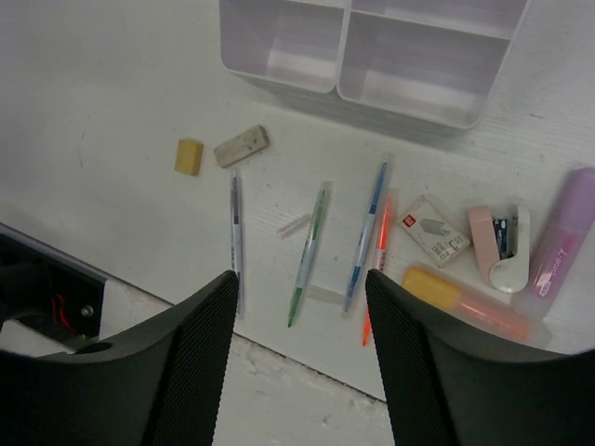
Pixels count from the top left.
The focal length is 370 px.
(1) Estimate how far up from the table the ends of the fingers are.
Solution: To bring its tips level with the table, the hand must descend 0.182 m.
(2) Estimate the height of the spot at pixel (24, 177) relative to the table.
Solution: Relative to the table, the height of the spot at pixel (24, 177) is 0.000 m.
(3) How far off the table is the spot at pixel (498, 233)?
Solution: The spot at pixel (498, 233) is 0.020 m above the table.
